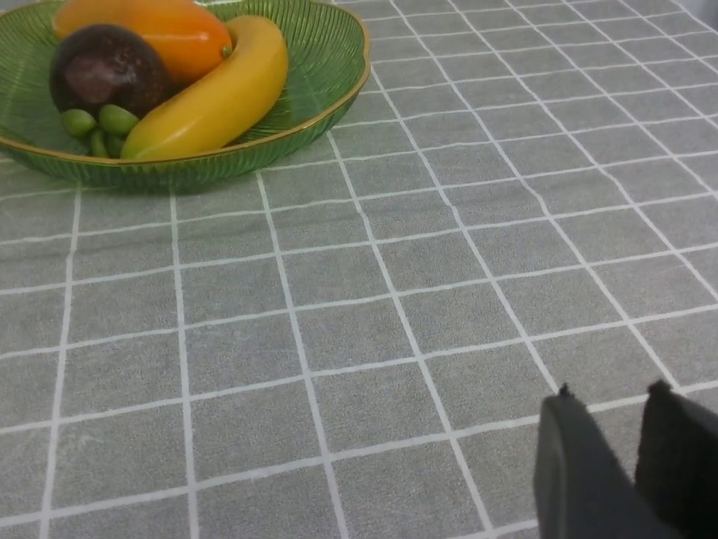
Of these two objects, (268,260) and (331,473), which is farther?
(268,260)

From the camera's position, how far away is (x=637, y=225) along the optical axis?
354 millimetres

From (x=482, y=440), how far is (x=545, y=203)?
162 mm

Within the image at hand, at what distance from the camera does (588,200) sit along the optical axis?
37.1cm

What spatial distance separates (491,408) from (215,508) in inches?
4.30

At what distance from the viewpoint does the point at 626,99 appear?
17.97 inches

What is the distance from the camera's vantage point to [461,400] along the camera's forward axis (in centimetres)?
26.6

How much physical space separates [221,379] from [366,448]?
0.066 m

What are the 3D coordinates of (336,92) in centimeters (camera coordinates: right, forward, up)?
(-1.5, 43.7, 11.3)

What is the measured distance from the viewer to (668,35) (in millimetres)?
536

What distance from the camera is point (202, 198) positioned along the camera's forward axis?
1.205 feet

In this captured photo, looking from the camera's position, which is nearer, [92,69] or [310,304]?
[310,304]

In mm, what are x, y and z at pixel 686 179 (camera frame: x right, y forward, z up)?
(183, 386, 50)

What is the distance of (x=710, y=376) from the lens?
0.910 ft

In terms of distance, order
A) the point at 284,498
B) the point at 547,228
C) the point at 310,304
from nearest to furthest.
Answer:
the point at 284,498 < the point at 310,304 < the point at 547,228

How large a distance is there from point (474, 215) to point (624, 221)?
0.078 metres

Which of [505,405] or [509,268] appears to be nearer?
[505,405]

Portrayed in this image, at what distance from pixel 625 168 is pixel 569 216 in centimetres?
6.4

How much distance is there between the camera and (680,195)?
374 millimetres

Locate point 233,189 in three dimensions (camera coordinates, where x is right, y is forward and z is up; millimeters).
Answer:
(-69, 374, 44)

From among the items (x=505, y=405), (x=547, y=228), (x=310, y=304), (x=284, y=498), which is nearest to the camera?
(x=284, y=498)

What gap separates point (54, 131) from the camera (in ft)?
1.325

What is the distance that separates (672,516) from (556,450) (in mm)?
21
